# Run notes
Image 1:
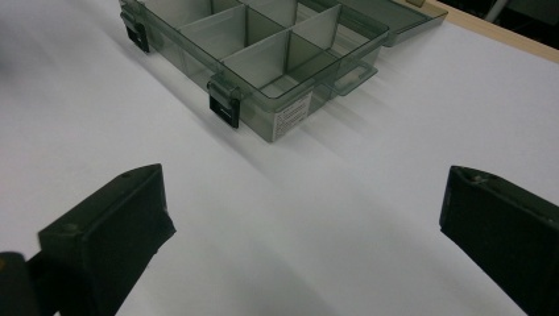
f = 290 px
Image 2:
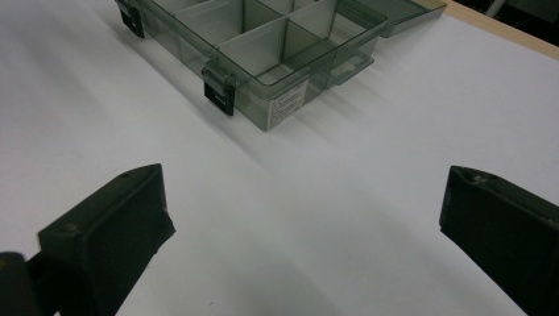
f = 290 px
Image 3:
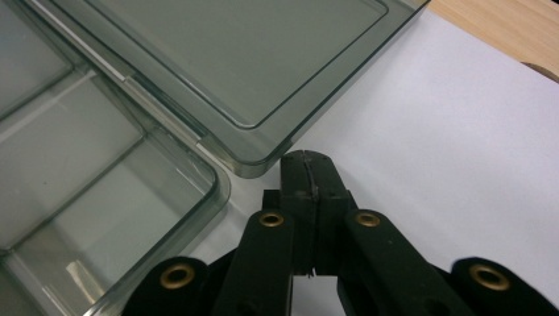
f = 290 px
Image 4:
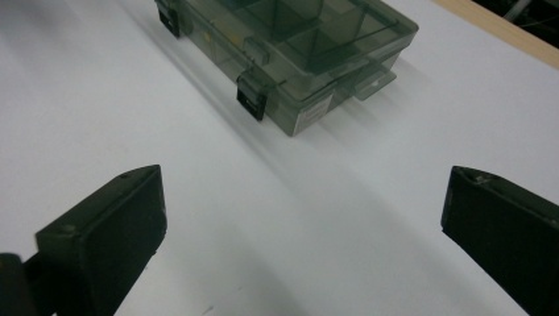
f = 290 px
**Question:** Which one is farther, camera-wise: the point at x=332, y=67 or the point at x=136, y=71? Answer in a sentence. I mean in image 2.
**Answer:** Of the point at x=332, y=67 and the point at x=136, y=71, the one sitting further away is the point at x=136, y=71.

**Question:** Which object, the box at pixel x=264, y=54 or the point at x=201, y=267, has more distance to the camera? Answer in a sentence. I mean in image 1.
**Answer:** Out of the box at pixel x=264, y=54 and the point at x=201, y=267, the one further from the camera is the box at pixel x=264, y=54.

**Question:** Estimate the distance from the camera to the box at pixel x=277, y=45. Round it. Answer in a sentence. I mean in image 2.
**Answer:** The camera is separated from the box at pixel x=277, y=45 by 22cm.

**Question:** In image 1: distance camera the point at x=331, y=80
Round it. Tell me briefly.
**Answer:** From the lens, the point at x=331, y=80 is about 19cm away.

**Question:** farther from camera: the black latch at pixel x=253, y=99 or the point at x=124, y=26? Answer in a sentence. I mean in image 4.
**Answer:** Seen from the camera, of the black latch at pixel x=253, y=99 and the point at x=124, y=26 the further one is the point at x=124, y=26.

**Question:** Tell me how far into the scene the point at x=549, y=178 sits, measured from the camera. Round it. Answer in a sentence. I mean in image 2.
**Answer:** The picture puts the point at x=549, y=178 at a depth of 19cm.

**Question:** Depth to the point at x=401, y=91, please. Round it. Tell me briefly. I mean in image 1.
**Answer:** The point at x=401, y=91 appears at a camera distance of 24cm.

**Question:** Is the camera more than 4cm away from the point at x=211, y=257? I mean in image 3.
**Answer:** yep

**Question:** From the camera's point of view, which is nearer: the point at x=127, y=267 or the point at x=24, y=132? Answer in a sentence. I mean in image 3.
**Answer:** In the comparison between the point at x=127, y=267 and the point at x=24, y=132, the closer to the camera is the point at x=24, y=132.

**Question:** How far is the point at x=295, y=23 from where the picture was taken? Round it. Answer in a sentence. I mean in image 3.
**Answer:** The picture puts the point at x=295, y=23 at a depth of 14cm.

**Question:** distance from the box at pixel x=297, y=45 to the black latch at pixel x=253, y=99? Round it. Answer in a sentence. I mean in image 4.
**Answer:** The box at pixel x=297, y=45 and the black latch at pixel x=253, y=99 are 6cm apart.

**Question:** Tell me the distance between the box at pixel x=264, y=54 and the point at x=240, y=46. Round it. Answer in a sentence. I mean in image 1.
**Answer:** A straight line from the box at pixel x=264, y=54 to the point at x=240, y=46 would be 6cm long.

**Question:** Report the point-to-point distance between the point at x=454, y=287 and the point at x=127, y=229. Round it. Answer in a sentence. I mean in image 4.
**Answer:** The straight-line distance between the point at x=454, y=287 and the point at x=127, y=229 is 18cm.

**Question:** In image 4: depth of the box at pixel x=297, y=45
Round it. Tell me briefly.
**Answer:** The box at pixel x=297, y=45 is at a depth of 21cm.

